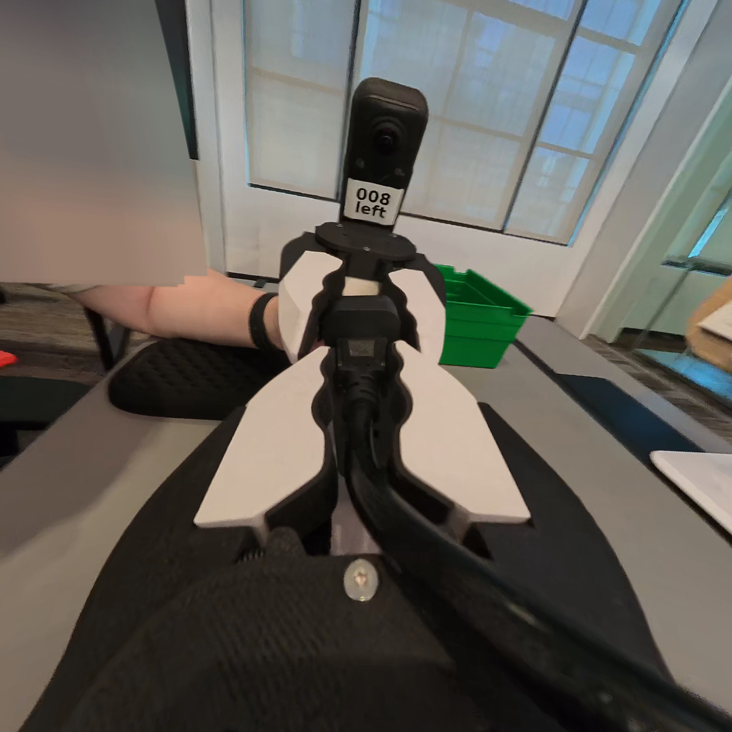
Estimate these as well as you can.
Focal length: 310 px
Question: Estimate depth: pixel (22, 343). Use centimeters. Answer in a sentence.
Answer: Relative to the camera, pixel (22, 343) sits at a depth of 148.8 cm.

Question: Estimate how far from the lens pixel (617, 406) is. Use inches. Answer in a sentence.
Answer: Pixel (617, 406) appears at a camera distance of 17.4 in.

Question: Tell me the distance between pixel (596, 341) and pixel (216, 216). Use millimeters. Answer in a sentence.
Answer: A string stretched from pixel (596, 341) to pixel (216, 216) would measure 3610 mm.

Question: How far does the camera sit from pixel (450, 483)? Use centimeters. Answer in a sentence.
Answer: Along the camera's viewing axis, pixel (450, 483) is 7.0 cm out.

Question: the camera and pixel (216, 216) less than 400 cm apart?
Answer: yes

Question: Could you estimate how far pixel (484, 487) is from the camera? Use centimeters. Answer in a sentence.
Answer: The estimated depth of pixel (484, 487) from the camera is 6.9 cm.

